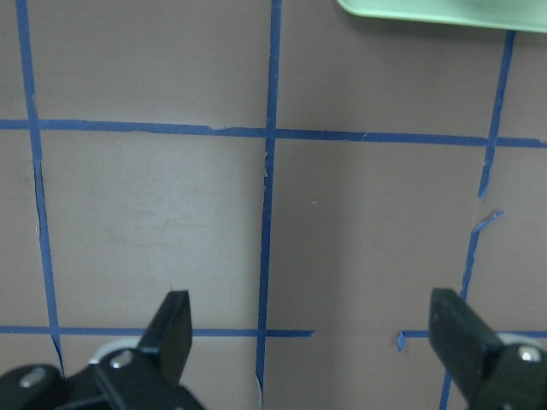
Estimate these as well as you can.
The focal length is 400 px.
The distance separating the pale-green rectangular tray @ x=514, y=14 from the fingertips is 40 centimeters.
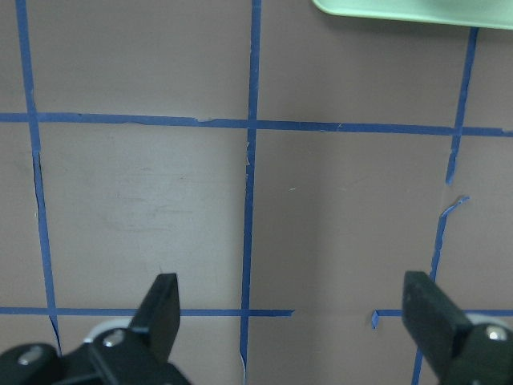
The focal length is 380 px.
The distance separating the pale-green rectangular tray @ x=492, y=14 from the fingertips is 41 centimeters.
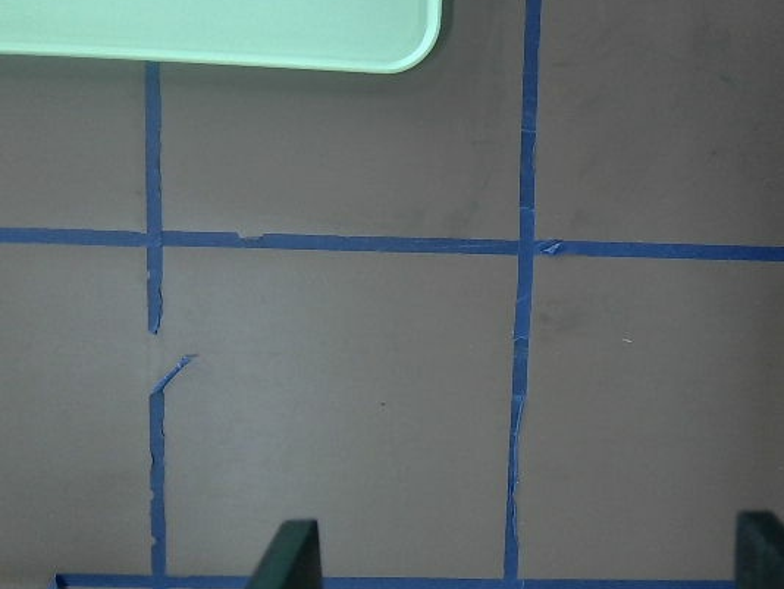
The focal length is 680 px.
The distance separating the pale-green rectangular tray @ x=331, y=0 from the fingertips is 37 centimeters.
